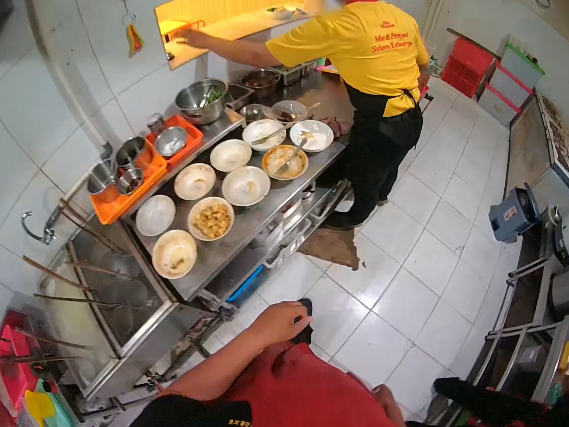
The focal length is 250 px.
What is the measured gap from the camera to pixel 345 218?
162.6 cm

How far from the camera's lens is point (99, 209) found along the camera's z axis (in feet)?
2.322

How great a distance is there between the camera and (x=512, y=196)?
1.506m

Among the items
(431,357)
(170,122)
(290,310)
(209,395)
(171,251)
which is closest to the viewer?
(209,395)

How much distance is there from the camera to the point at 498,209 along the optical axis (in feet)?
5.316

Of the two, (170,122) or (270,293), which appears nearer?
(170,122)

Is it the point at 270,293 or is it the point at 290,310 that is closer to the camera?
the point at 290,310

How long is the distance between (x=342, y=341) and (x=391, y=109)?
133.8cm

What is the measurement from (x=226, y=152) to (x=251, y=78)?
527mm

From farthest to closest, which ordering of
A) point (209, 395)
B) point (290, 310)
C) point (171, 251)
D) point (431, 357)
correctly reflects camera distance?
point (431, 357) > point (171, 251) > point (290, 310) > point (209, 395)

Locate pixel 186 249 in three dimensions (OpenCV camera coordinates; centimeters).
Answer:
(-32.6, 11.6, 76.4)

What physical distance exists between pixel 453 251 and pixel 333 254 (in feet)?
3.413

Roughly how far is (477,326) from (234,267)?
1905mm

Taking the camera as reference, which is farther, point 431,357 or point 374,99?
point 431,357

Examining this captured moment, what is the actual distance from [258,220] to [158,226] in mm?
367

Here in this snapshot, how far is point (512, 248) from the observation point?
162.8 cm

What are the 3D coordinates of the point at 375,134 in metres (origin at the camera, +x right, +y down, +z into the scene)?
(0.372, -0.329, 0.936)

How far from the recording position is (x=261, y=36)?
41.19 inches

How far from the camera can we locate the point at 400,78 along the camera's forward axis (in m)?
0.688

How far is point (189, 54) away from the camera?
2.956 feet

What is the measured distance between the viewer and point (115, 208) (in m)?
0.720

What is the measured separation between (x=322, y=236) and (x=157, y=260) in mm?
1184

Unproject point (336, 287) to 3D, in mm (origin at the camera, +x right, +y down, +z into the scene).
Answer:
(338, 490, 1547)
